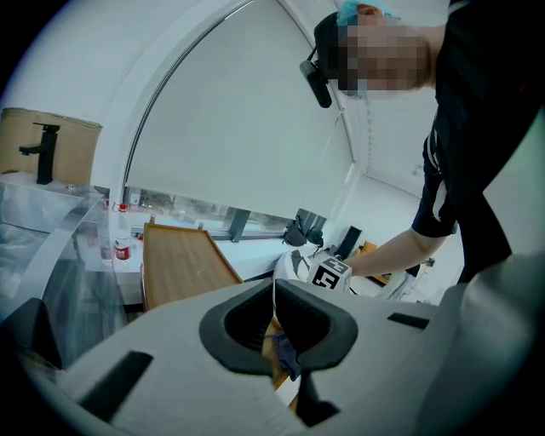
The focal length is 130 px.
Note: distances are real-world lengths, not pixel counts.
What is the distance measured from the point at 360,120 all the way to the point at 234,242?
113.51 inches

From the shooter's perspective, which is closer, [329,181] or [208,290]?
[208,290]

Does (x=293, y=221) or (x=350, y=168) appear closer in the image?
(x=293, y=221)

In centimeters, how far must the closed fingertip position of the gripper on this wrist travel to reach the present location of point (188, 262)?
41.3

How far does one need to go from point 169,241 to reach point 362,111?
9.713ft

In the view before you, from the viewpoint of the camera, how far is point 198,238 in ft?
1.770

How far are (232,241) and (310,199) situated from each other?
1.359 meters

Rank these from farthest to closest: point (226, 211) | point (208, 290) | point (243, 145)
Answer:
point (226, 211), point (243, 145), point (208, 290)

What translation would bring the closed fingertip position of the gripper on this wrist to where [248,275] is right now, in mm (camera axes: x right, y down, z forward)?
(-234, 528, 1062)

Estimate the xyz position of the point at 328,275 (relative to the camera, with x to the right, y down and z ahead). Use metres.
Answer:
(0.116, 0.122, 0.236)

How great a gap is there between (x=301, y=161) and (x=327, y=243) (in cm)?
290.1

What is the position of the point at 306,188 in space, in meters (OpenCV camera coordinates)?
(0.491, -0.377, 1.727)

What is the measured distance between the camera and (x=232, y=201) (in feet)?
3.136

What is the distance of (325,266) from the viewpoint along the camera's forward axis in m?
0.244

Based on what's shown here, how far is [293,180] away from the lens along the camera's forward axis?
1423 mm

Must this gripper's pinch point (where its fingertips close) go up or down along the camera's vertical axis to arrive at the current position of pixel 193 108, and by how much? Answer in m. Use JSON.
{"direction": "up", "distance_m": 0.628}

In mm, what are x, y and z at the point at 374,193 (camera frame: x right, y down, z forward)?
(3151, -677, 3309)

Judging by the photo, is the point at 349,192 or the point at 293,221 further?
the point at 349,192

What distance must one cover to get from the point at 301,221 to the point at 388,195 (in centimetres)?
332.6

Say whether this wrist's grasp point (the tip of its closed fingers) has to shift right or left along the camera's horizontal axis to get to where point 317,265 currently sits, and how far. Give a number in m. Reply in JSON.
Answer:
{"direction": "right", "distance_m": 0.090}

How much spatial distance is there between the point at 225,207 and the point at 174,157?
0.761 metres

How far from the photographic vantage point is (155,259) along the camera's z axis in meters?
0.306

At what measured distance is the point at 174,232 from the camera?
48.1cm

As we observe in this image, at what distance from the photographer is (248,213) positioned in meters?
1.187

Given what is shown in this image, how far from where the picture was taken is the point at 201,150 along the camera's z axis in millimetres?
648

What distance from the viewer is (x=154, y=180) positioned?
53.0cm

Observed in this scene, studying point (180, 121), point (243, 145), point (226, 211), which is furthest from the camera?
point (226, 211)
